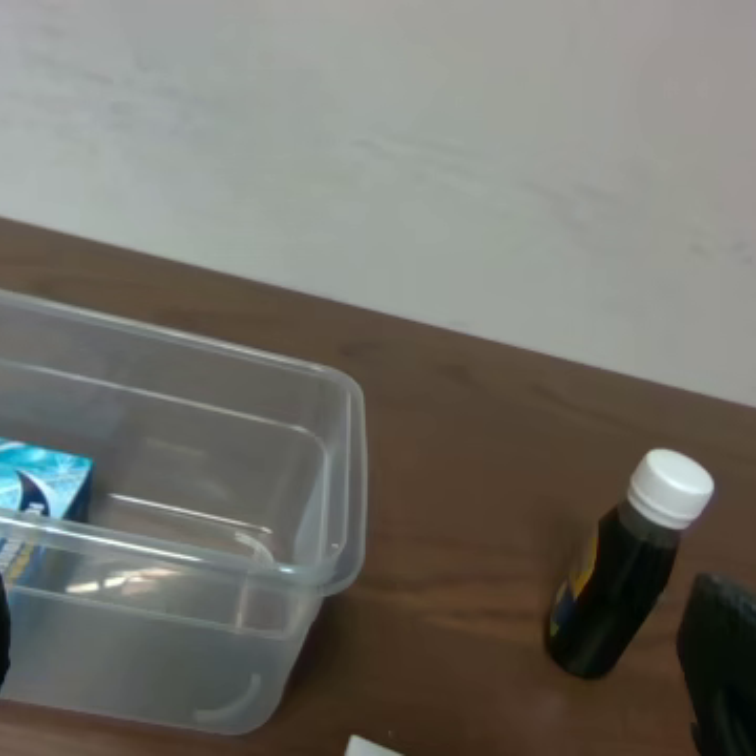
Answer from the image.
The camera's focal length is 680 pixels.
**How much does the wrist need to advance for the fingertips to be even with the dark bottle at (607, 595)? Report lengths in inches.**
about 6.3 in

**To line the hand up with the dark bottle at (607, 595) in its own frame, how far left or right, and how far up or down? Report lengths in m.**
right: 0.116 m, then down: 0.140 m

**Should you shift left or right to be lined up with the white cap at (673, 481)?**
right

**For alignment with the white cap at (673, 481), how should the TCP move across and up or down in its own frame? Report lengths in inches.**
right: 5.3 in, then down: 3.3 in

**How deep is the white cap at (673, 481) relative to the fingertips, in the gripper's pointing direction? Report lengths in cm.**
about 16.4 cm

